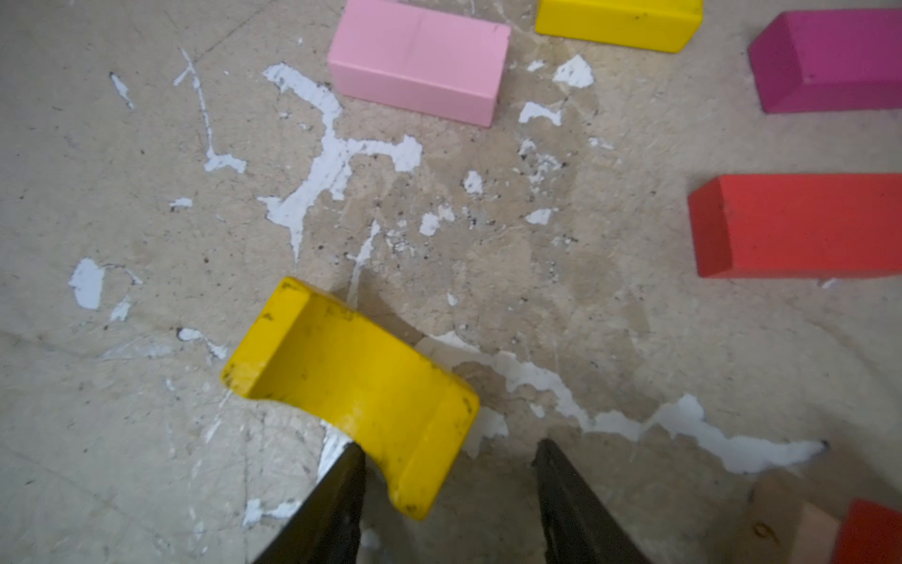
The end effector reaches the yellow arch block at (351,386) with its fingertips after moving 3 cm left, 2 cm up and 1 cm forward.
